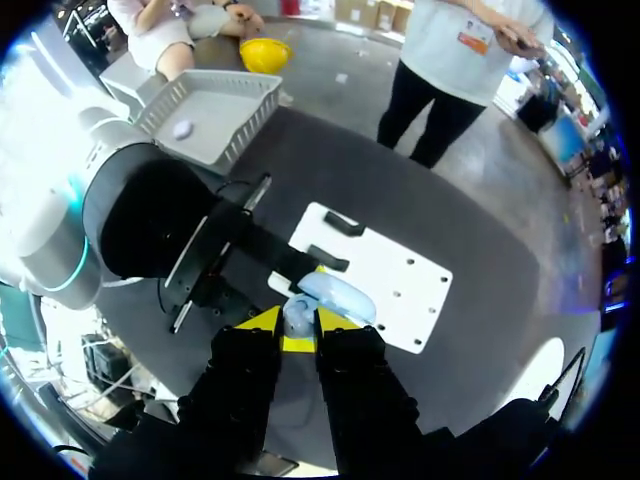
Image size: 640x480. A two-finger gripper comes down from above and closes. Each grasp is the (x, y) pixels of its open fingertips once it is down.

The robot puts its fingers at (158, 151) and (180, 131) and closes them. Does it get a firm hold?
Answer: No

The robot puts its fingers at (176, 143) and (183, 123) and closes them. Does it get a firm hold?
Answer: Yes

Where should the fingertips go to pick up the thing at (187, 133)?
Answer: [[172, 142], [195, 122]]

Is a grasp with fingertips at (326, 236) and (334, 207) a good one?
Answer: Yes

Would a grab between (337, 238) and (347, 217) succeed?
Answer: Yes

